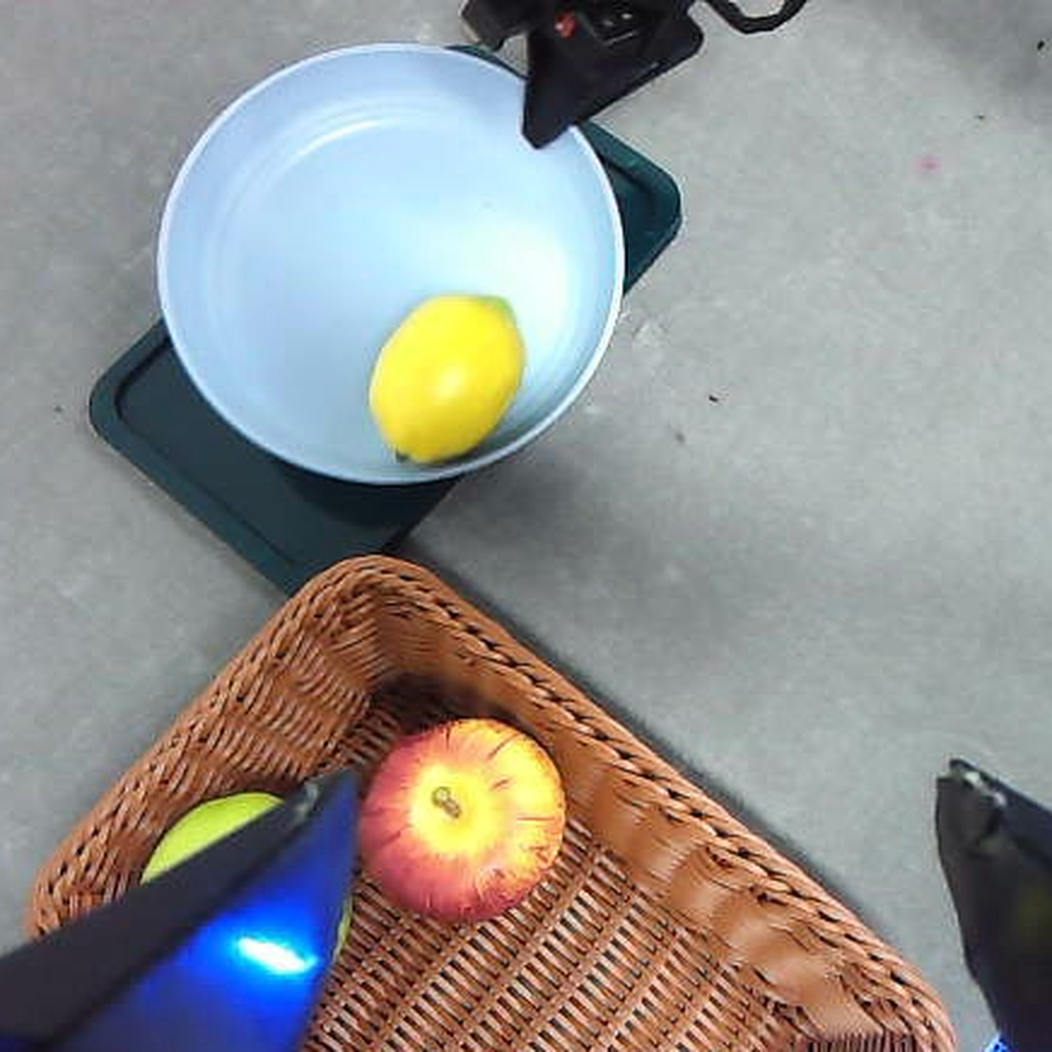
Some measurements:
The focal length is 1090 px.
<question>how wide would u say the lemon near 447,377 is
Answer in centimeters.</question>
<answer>6.3 cm.</answer>
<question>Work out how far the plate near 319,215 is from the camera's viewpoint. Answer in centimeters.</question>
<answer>51.4 cm.</answer>
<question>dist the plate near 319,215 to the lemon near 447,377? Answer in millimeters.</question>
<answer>127 mm.</answer>
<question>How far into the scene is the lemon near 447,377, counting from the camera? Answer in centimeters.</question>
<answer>45.4 cm.</answer>
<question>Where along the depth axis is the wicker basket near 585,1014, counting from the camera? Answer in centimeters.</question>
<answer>42.6 cm.</answer>
